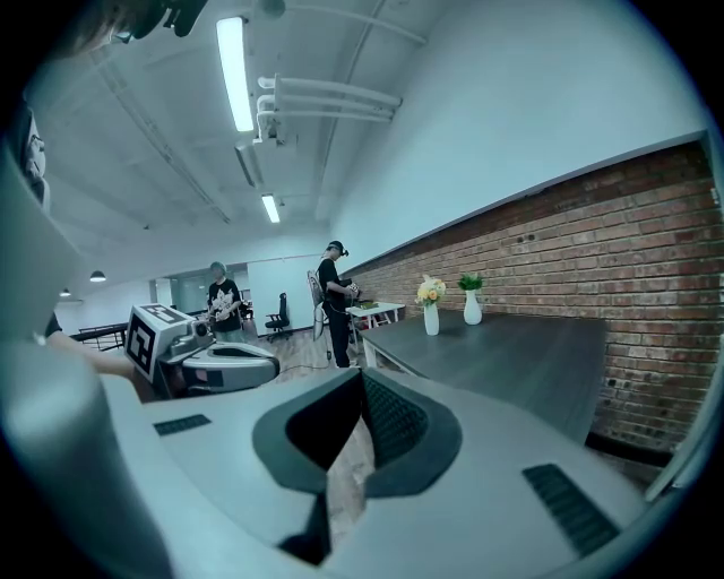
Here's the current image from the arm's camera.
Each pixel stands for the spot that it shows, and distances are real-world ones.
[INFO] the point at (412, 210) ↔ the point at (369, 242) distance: 1.02 m
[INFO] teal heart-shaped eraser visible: no
